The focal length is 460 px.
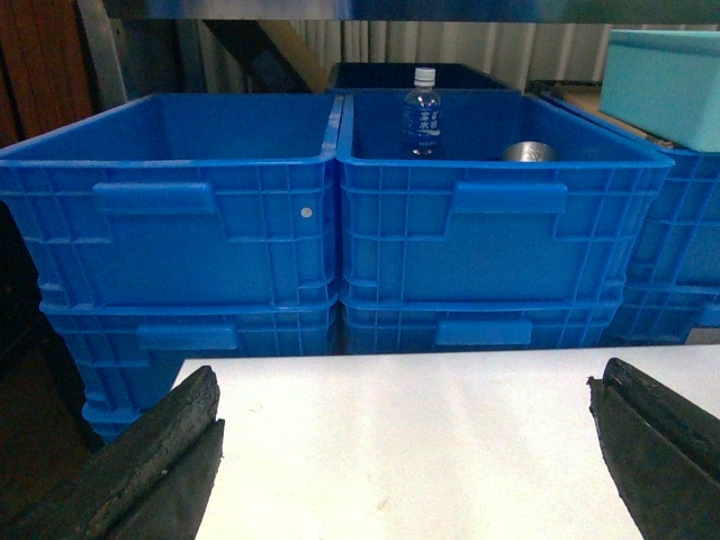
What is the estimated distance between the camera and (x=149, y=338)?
47.6cm

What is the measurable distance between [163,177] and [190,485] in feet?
1.184

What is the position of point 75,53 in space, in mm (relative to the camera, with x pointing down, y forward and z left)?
(-370, 734, 477)

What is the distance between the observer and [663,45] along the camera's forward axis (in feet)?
1.592

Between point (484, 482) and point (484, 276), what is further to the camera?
point (484, 276)

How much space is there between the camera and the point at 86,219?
0.417 meters

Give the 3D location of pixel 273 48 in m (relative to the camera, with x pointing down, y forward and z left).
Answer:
(-0.578, 1.125, 0.240)

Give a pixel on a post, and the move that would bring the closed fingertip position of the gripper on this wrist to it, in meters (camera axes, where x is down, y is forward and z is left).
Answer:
[105, 51], offset (-0.397, 0.633, 0.439)

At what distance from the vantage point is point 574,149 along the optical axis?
0.599 meters

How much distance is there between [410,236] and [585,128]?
0.986 feet

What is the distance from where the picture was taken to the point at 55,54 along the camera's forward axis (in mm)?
720

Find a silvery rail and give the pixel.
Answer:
[339,10]

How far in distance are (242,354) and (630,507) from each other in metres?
0.455

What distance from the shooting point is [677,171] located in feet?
1.510

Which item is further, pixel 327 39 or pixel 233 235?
pixel 327 39

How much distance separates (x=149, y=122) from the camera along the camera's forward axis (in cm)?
68.2

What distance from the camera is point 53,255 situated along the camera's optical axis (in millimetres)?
434

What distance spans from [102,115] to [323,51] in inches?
51.74

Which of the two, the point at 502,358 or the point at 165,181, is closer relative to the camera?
the point at 165,181
